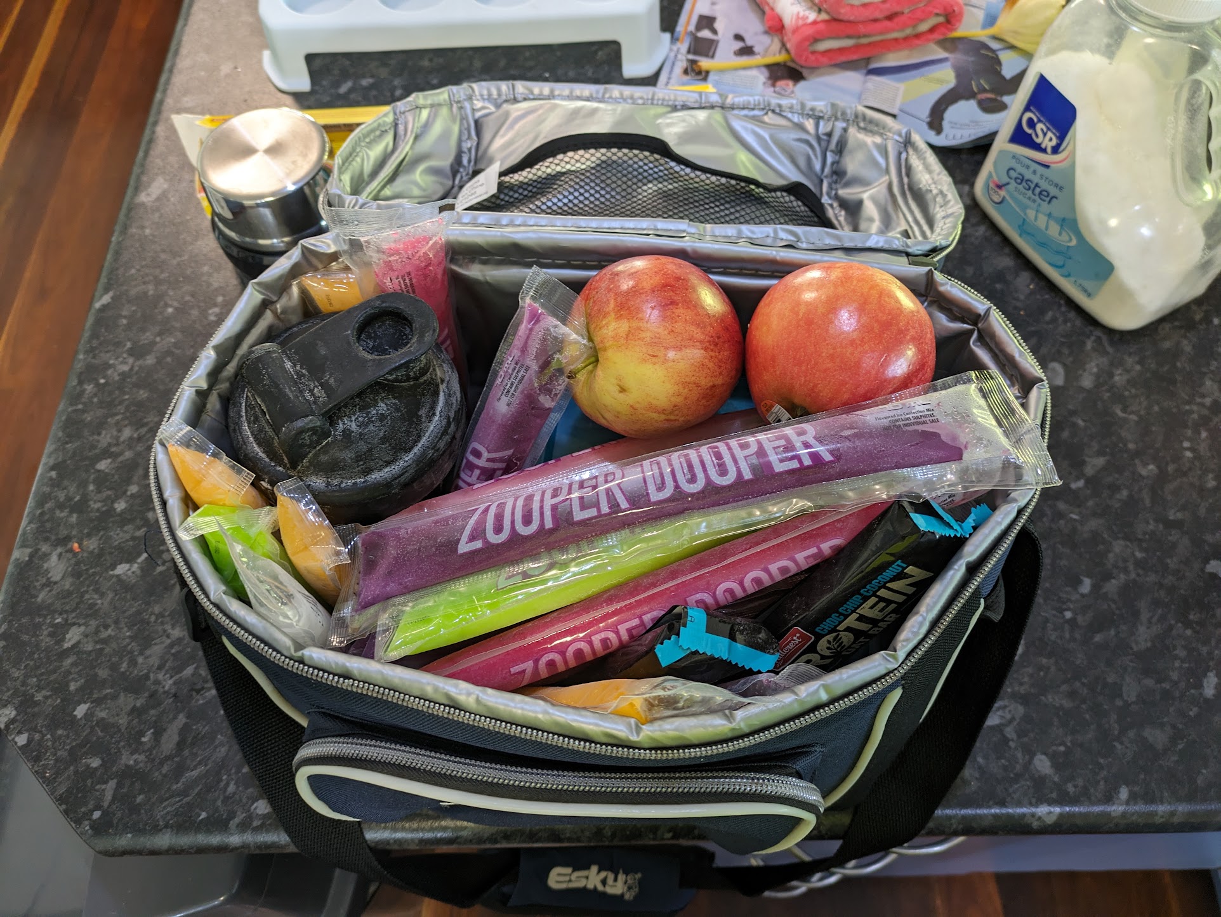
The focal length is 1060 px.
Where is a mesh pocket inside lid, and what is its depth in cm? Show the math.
Position in the image: (641, 187)
Endpoints: (502, 172), (819, 204)
Span in the image = √((819 − 502)² + (204 − 172)²) = 319 px
Real span ≈ 14.6 cm
Depth = focal length × real span / span in the image = 1060 × 14.6 / 319 = 48.5 cm
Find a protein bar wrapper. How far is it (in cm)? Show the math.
Position in the image: (868, 585)
Endpoints: (778, 660), (980, 504)
Span in the image = √((980 − 778)² + (660 − 504)²) = 255 px
Real span ≈ 8.9 cm
Depth = focal length × real span / span in the image = 1060 × 8.9 / 255 = 37.0 cm
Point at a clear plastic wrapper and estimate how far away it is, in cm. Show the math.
Position in the image: (726, 479)
Endpoints: (360, 557), (1029, 420)
Span in the image = √((1029 − 360)² + (557 − 420)²) = 683 px
Real span ≈ 24.3 cm
Depth = focal length × real span / span in the image = 1060 × 24.3 / 683 = 37.7 cm
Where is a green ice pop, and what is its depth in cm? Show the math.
Position in the image: (554, 580)
Endpoints: (379, 635), (803, 503)
Span in the image = √((803 − 379)² + (635 − 503)²) = 444 px
Real span ≈ 15.9 cm
Depth = focal length × real span / span in the image = 1060 × 15.9 / 444 = 38.0 cm
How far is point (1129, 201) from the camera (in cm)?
44.9
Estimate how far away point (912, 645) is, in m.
0.343
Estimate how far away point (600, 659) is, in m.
0.395
